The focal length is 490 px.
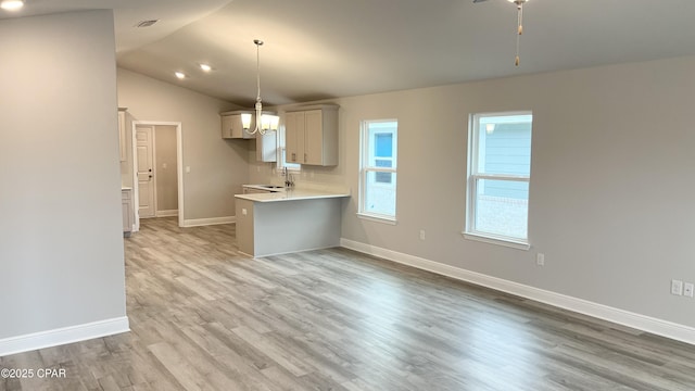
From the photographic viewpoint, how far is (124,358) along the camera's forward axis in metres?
3.53

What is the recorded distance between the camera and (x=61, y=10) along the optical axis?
11.5ft

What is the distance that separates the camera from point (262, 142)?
918cm

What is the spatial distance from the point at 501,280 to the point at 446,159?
1.55 metres

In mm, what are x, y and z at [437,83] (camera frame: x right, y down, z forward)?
(1061, -1332, 5785)

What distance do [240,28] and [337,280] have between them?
3.02m

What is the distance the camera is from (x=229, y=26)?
5.34 m

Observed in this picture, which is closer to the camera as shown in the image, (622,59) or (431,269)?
(622,59)

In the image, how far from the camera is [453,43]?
4543 mm

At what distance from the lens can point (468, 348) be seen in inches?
148

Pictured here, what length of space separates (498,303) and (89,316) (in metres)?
3.70

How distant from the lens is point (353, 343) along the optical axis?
3.84 m

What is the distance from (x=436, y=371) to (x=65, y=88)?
3424 millimetres

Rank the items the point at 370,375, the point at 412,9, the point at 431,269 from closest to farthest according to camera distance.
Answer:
the point at 370,375, the point at 412,9, the point at 431,269

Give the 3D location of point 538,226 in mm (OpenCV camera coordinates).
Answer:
(1935, 314, 4957)

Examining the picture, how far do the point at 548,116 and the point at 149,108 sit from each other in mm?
7036

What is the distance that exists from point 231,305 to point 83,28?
8.89ft

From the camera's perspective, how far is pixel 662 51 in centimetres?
384

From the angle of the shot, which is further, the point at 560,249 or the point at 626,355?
the point at 560,249

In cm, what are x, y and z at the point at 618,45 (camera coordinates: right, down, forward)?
(216, -120, 389)

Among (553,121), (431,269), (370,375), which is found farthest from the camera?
(431,269)

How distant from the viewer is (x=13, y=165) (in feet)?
11.7

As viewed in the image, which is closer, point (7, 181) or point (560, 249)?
point (7, 181)
